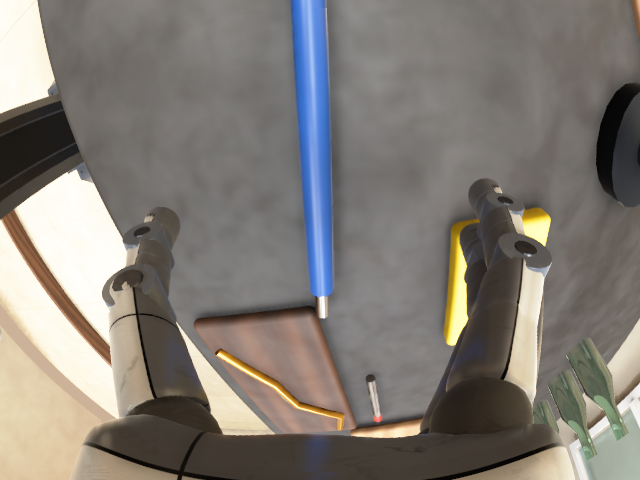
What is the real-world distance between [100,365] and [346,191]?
3.160 metres

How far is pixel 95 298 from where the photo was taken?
5.225 feet

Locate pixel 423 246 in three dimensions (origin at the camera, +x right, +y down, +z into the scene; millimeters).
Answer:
(83, 5, 228)

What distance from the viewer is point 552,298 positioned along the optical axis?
0.266 m

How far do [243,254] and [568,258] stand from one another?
12.74 inches

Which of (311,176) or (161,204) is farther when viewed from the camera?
(161,204)

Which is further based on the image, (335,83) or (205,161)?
(205,161)

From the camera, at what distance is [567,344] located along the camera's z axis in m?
0.325

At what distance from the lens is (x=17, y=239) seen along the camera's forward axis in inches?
48.10

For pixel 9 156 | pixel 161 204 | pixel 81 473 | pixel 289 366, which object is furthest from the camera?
pixel 9 156

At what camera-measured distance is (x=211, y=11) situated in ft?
0.443

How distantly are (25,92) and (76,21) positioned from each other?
1.621 m

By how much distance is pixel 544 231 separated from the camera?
0.192 meters

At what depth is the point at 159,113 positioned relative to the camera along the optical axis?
0.170 m

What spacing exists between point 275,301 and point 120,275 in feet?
0.628

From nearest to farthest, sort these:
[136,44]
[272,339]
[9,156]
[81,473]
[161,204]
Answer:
1. [81,473]
2. [136,44]
3. [161,204]
4. [272,339]
5. [9,156]

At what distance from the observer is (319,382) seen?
0.316 meters

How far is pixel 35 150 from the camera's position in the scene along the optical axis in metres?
0.536

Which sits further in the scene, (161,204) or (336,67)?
(161,204)

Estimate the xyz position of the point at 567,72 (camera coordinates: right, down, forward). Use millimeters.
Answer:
(185, -125, 140)

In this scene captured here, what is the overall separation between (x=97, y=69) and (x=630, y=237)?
1.832 ft

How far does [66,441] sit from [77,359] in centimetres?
223.0

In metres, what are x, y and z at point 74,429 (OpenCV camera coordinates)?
(-3.787, 2.923, 2.754)
